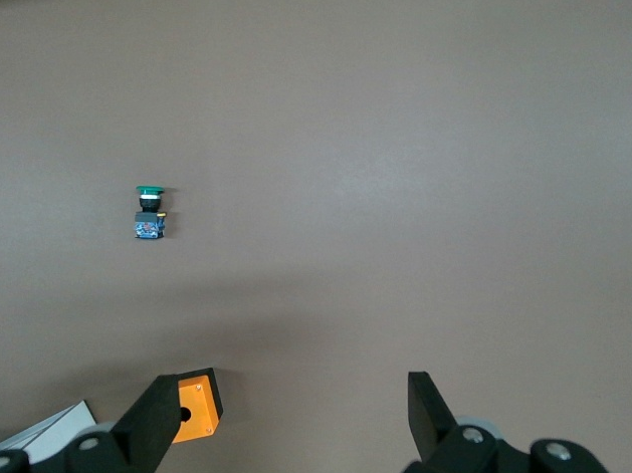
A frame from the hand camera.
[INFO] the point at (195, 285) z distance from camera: 0.610 m.
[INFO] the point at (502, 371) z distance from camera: 0.618 m.
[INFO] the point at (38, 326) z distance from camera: 0.611 m.
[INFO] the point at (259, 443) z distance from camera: 0.623 m.
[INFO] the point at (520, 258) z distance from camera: 0.609 m.
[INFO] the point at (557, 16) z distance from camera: 0.588 m.
